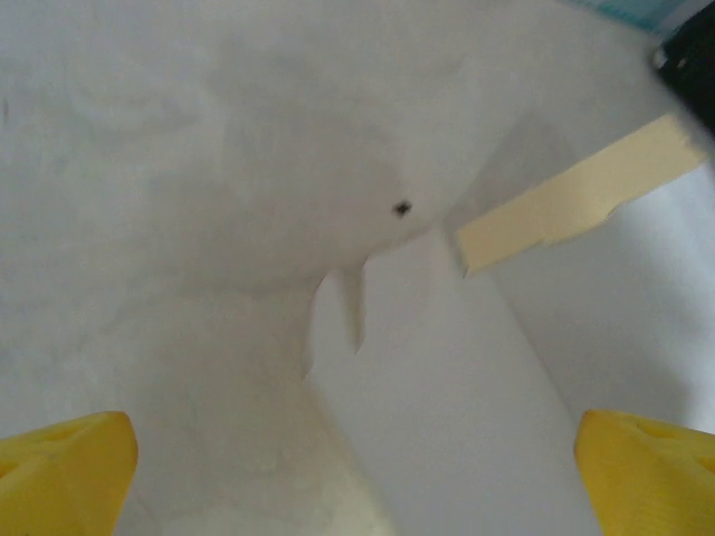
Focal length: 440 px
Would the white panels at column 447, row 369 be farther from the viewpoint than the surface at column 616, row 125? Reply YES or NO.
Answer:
NO
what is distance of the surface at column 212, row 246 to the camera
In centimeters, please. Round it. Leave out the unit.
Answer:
27
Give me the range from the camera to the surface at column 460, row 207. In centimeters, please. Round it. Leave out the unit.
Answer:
34
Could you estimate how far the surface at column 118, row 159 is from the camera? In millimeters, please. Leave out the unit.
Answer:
265
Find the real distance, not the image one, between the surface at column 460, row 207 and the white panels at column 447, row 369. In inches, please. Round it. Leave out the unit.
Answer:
5
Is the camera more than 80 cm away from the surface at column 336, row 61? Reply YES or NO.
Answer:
NO
